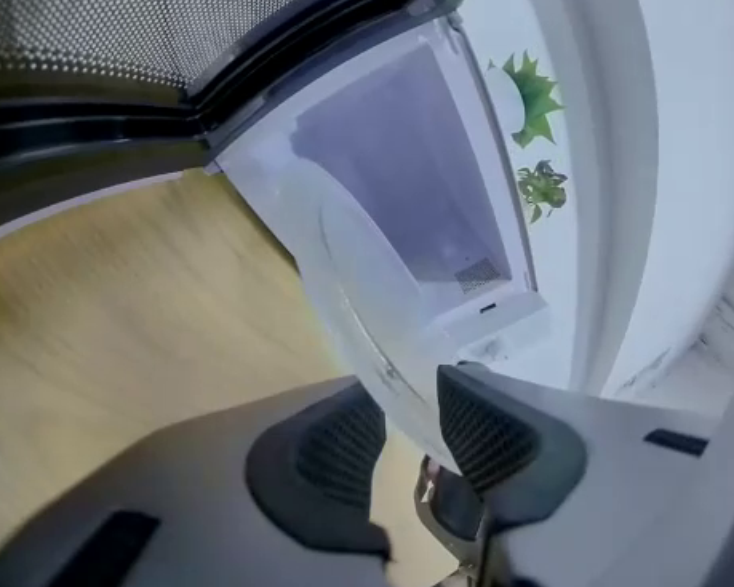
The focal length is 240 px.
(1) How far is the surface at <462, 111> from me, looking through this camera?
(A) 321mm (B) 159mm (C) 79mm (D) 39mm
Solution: (B) 159mm
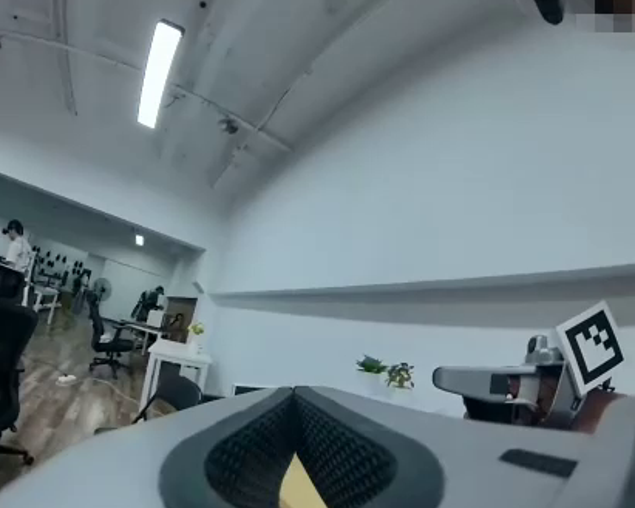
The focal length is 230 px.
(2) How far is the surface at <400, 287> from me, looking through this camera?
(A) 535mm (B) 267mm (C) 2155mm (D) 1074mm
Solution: (D) 1074mm
